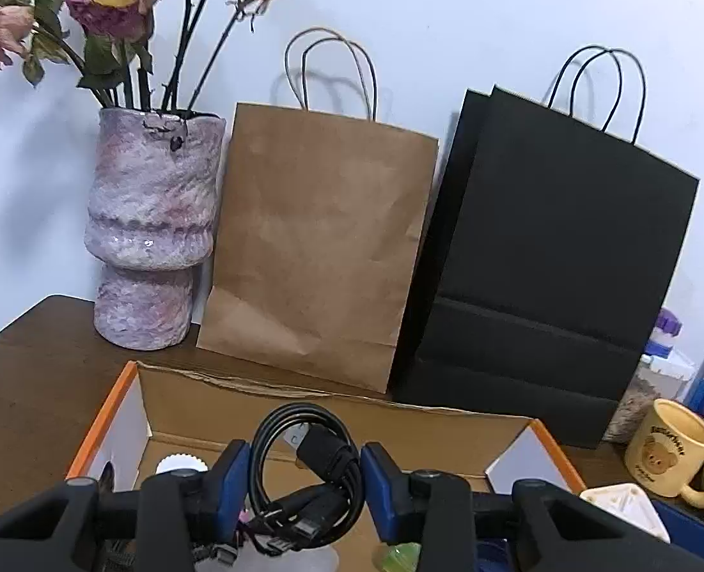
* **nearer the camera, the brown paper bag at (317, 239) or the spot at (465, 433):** The spot at (465, 433).
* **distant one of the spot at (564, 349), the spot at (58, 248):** The spot at (58, 248).
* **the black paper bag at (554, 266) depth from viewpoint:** 42.8 centimeters.
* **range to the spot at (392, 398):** 49.3 centimeters.
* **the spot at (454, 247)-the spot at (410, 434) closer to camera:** The spot at (410, 434).
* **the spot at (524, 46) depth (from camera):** 46.2 centimeters.
